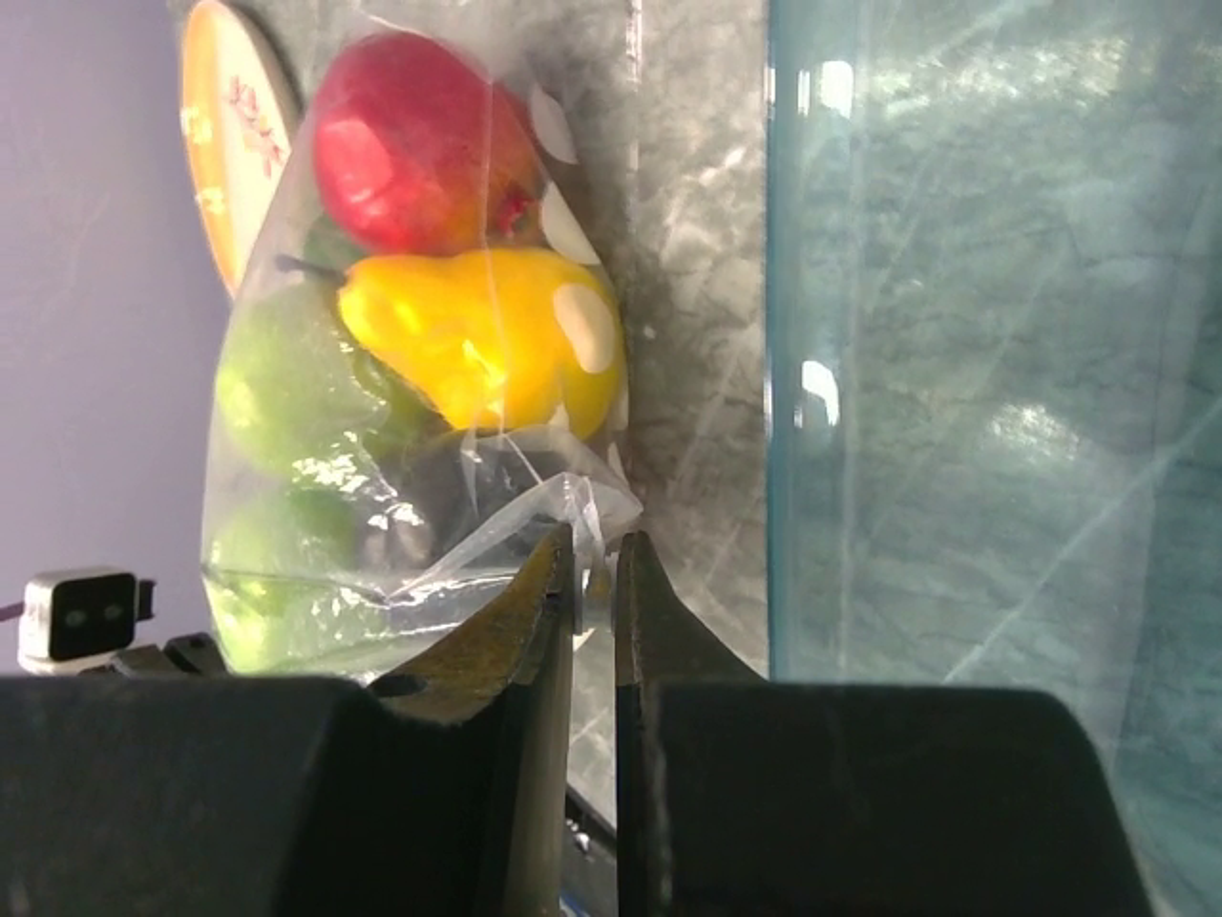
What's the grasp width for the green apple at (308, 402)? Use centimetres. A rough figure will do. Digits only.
5

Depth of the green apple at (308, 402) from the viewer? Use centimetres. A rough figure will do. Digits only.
22

